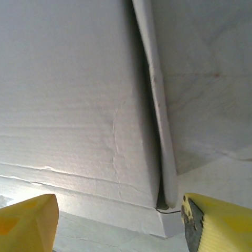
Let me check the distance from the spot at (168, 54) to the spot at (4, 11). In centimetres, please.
10.9 cm.

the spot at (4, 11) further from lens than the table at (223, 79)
Yes.

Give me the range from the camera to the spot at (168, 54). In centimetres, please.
10.9 cm.

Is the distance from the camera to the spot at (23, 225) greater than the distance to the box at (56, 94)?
No.

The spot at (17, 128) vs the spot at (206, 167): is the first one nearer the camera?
No.

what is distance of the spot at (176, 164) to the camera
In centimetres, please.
14.0 cm.

